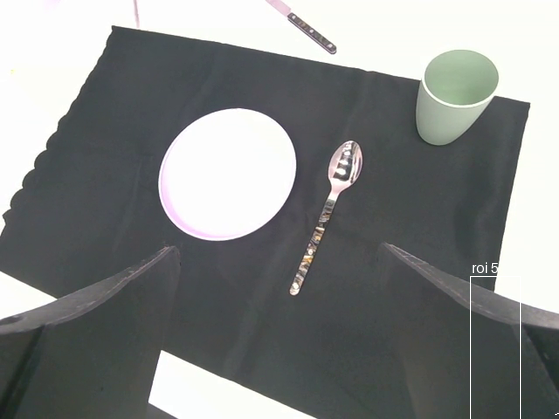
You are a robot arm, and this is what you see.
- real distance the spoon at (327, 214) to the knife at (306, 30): 31.9 cm
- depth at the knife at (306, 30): 55.1 cm
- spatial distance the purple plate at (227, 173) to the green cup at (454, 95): 31.3 cm
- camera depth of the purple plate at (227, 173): 49.1 cm
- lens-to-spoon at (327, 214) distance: 44.2 cm
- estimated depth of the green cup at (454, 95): 41.8 cm
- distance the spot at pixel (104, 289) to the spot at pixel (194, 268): 37.3 cm
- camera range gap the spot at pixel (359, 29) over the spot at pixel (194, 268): 7.7 cm
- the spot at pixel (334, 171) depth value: 44.9 cm
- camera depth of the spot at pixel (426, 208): 42.2 cm
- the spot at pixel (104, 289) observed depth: 9.6 cm
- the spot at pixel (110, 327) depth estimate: 9.1 cm
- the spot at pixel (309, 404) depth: 37.9 cm
